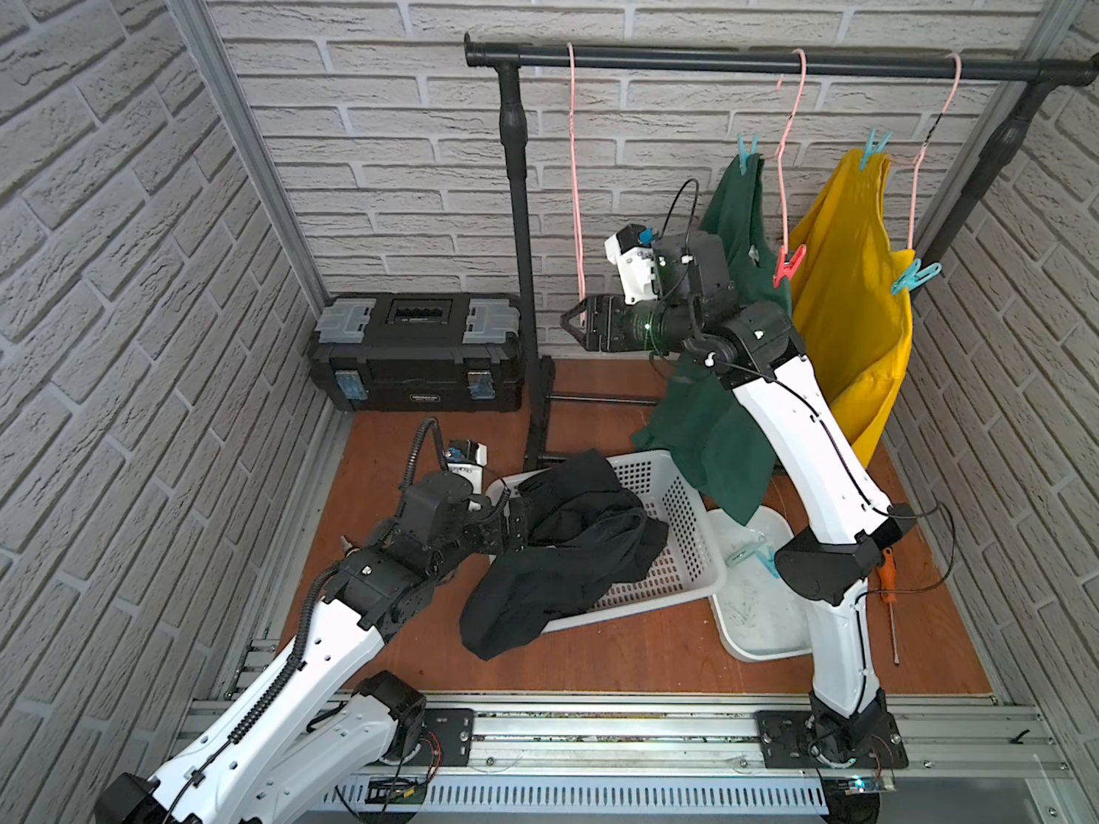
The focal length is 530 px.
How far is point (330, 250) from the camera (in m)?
1.05
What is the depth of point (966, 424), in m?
0.92
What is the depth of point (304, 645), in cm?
47.2
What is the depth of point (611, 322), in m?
0.61
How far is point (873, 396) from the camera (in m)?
0.62
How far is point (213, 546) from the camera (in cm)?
81.7
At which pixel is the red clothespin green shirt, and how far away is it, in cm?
(788, 269), 57.0 cm
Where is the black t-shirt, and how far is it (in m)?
(585, 534), 0.777 m
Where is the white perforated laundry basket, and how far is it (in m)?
(686, 562), 0.903 m
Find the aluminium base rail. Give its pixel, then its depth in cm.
(605, 736), 77.0 cm
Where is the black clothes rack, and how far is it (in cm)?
(1005, 152), 60.9 cm
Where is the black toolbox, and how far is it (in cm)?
(378, 352), 100.6 cm
